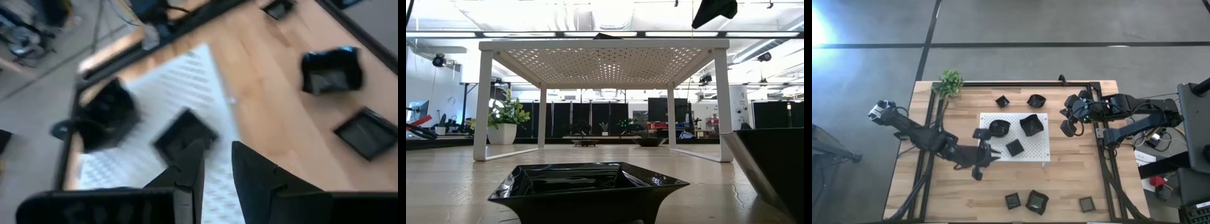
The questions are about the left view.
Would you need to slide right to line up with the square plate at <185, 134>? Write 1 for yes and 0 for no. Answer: 0
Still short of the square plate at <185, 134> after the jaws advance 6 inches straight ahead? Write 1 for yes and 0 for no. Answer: 0
